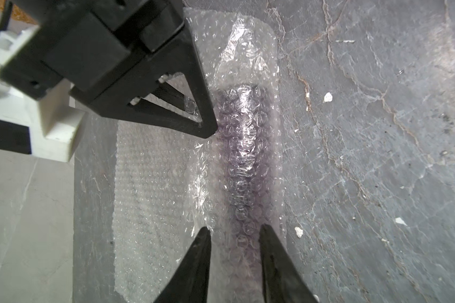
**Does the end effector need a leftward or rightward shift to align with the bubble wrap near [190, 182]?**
left

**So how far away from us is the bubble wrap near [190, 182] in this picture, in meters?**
0.229 m

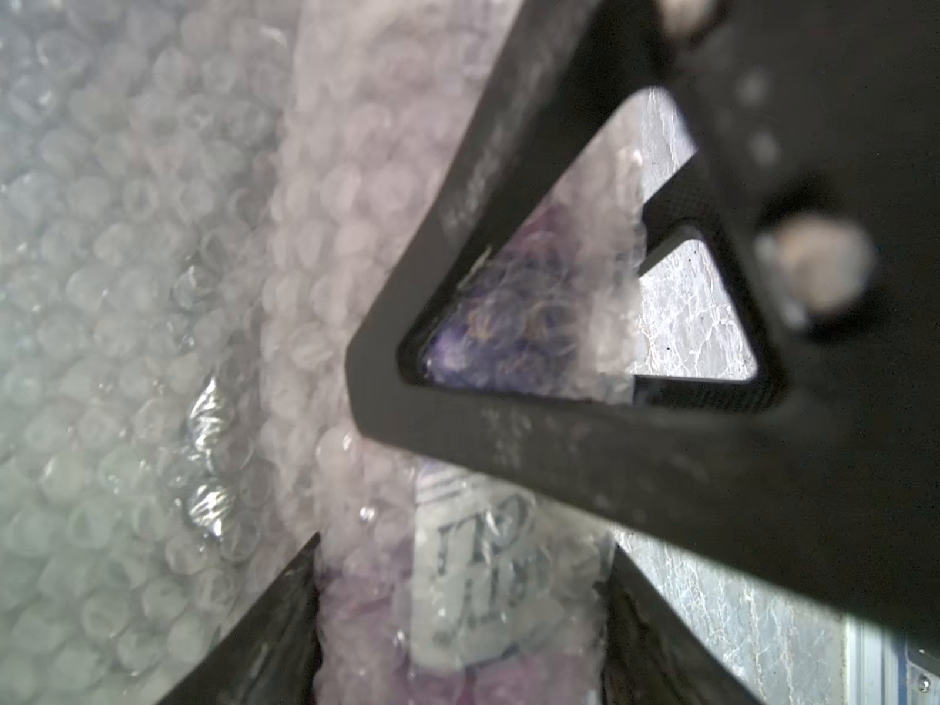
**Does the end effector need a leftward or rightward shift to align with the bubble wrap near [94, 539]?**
left

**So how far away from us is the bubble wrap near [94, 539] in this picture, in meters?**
0.088 m

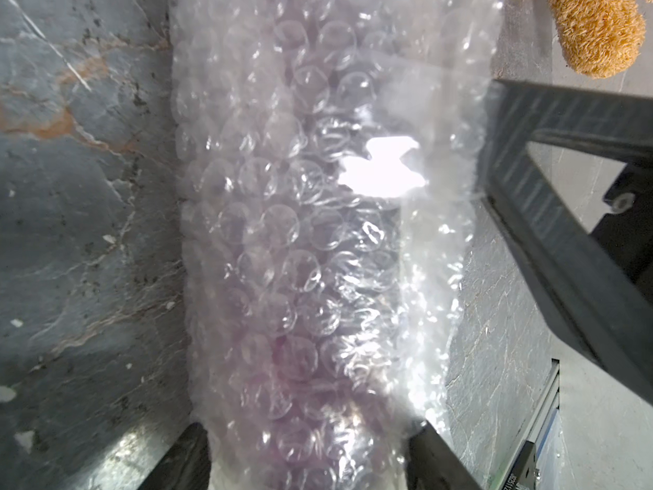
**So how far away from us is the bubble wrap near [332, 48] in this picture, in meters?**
0.069 m

